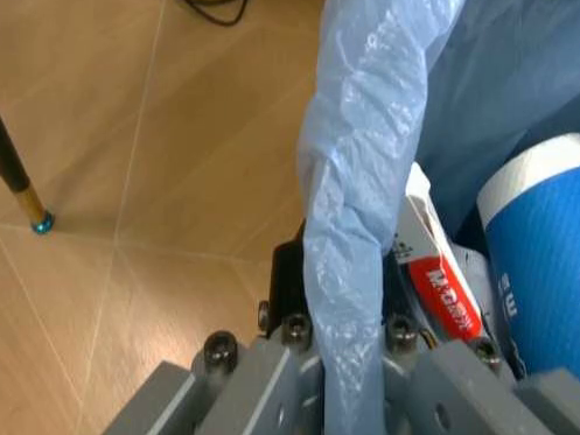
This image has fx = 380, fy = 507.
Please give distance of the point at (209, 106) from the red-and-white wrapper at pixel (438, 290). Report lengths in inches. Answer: 26.8 inches
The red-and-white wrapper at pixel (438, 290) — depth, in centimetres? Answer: 13.1 centimetres
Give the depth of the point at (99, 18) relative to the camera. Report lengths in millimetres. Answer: 786 millimetres
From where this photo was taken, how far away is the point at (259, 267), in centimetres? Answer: 67.1 centimetres
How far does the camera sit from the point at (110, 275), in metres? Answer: 0.643 metres
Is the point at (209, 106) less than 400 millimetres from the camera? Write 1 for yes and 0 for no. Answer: 0
